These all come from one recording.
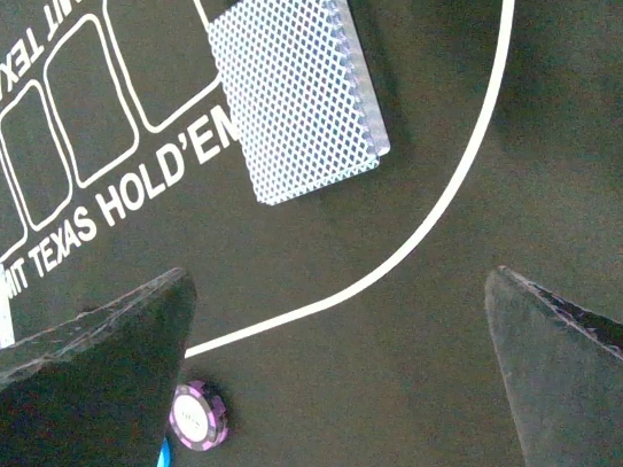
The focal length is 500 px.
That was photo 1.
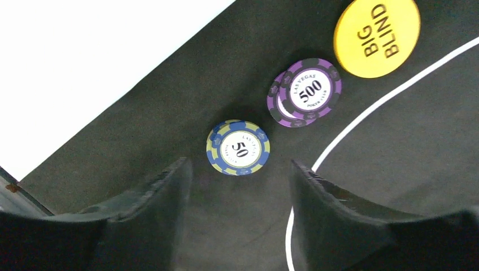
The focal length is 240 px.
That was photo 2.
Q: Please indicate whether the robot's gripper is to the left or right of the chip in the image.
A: left
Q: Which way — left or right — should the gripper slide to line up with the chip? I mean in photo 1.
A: left
